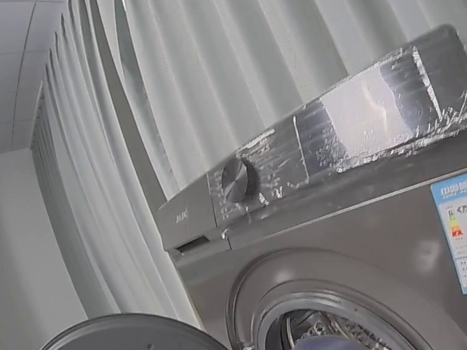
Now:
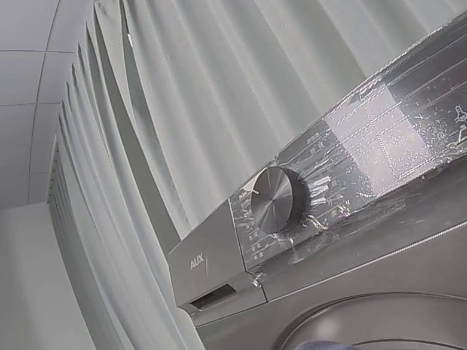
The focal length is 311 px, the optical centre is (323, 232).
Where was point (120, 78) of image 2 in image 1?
[110, 33]
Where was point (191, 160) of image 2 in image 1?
[177, 118]
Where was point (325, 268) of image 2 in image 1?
[270, 229]
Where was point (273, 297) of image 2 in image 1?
[235, 246]
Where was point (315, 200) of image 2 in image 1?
[262, 184]
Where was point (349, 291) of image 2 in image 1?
[284, 246]
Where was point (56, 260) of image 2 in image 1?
[38, 207]
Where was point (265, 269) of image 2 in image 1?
[230, 226]
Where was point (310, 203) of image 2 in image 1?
[259, 185]
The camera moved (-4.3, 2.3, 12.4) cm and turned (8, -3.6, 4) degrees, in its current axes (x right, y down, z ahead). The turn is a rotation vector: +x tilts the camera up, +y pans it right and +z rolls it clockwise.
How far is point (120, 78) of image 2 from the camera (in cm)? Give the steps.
In image 1: (110, 33)
Lens distortion: too large to triangulate
Depth by eye: about 137.5 cm
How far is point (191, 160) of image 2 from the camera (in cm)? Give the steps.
In image 1: (177, 118)
Lens distortion: too large to triangulate
Depth by eye: about 120.2 cm
